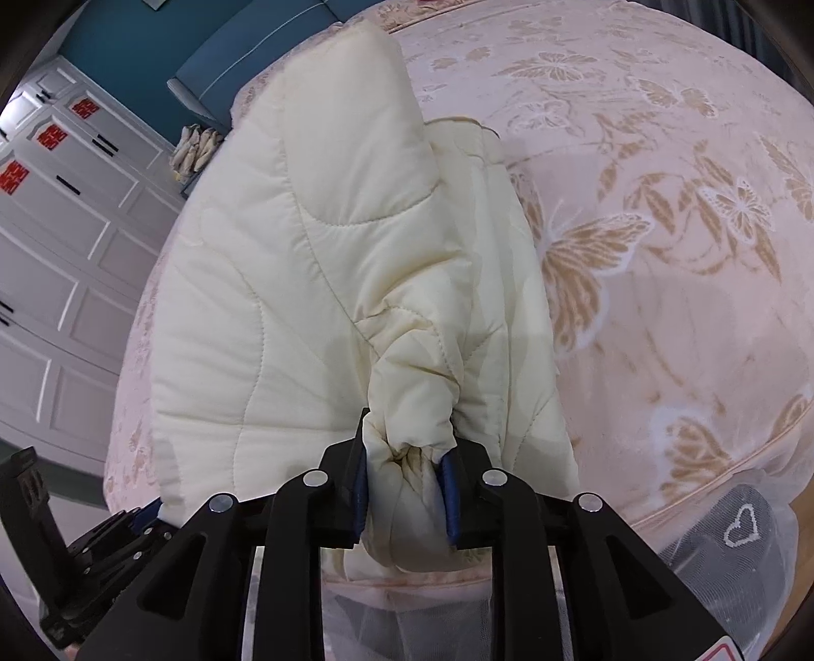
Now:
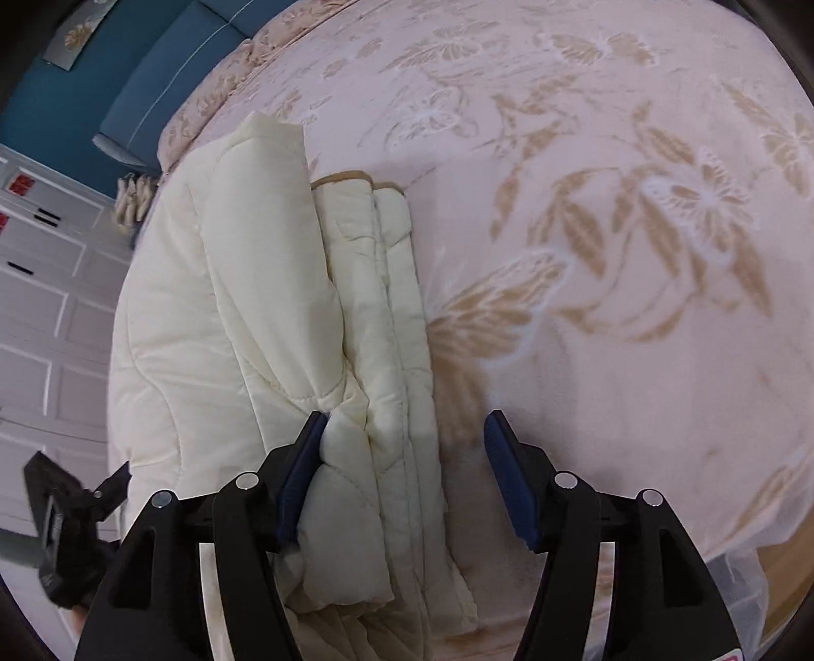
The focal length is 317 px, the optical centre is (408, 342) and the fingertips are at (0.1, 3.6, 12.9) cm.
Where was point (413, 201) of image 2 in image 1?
[535, 168]
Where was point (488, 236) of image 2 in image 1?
[596, 198]
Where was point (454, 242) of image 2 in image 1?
[570, 197]
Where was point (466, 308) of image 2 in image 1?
[581, 237]
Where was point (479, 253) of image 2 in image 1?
[590, 206]
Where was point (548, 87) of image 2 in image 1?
[636, 117]
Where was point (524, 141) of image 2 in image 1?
[619, 147]
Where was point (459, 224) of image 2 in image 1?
[574, 187]
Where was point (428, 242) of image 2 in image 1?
[549, 194]
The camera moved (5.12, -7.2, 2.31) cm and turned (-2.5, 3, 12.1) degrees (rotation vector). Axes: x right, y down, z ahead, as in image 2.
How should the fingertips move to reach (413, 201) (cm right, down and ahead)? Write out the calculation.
Same point in image 1: (535, 168)
Lens distortion: too large to triangulate
Depth by eye ≈ 16.9 cm
Right of the camera ≈ 0.3 cm
Down from the camera ≈ -8.1 cm
Offset = (right, down, depth) − fingertips = (0.3, -8.1, 16.9) − (0.1, 3.6, 12.9) = (0.2, -11.7, 4.0) cm
Between the fingers? no
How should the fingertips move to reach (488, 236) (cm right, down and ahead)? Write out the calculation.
Same point in image 1: (596, 198)
Lens distortion: too large to triangulate
Depth by eye ≈ 13.8 cm
Right of the camera ≈ 3.7 cm
Down from the camera ≈ -4.9 cm
Offset = (right, down, depth) − fingertips = (3.7, -4.9, 13.8) − (0.1, 3.6, 12.9) = (3.6, -8.5, 0.9) cm
Between the fingers? no
